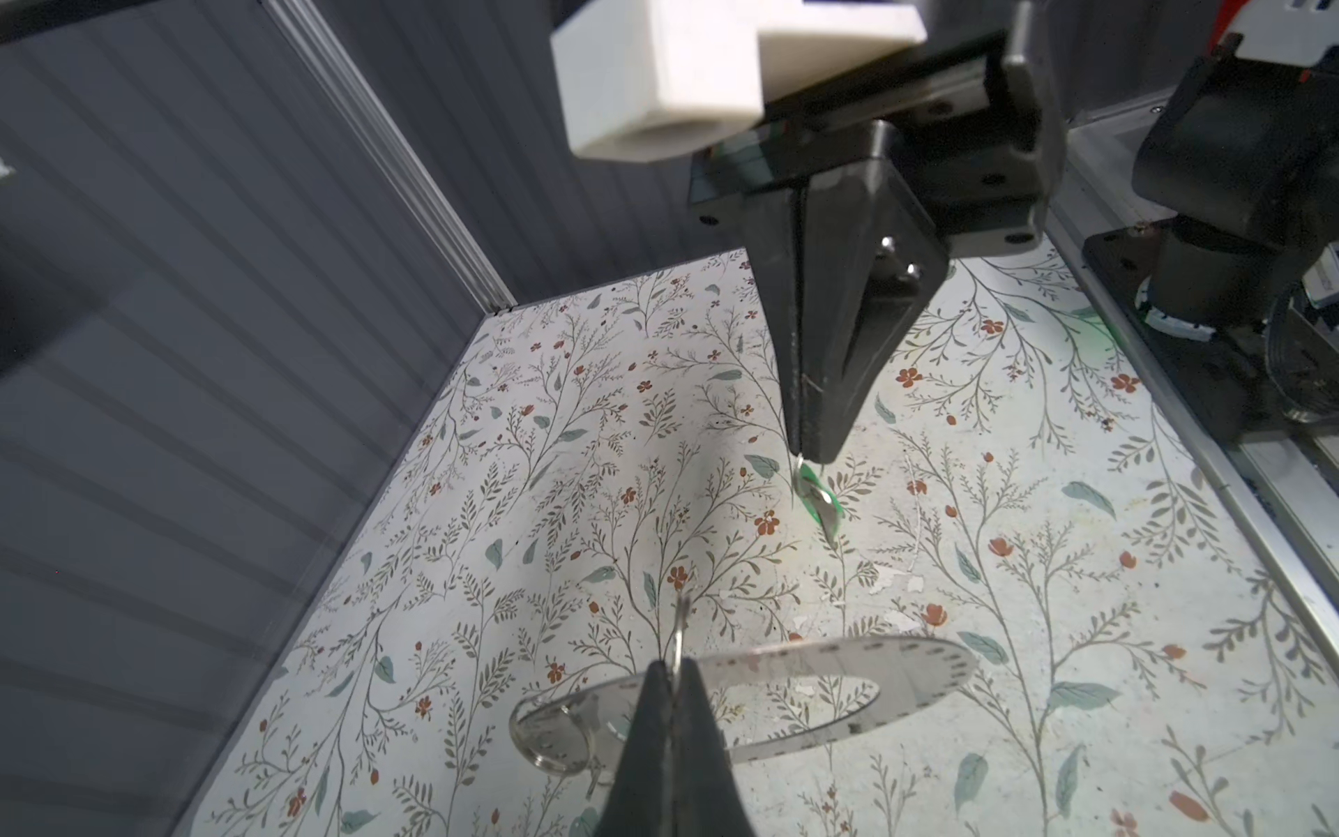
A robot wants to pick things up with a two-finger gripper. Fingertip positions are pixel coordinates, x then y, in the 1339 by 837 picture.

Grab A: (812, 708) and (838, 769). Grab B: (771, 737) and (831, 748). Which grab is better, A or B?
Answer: A

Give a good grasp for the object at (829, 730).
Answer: [[794, 709], [814, 778]]

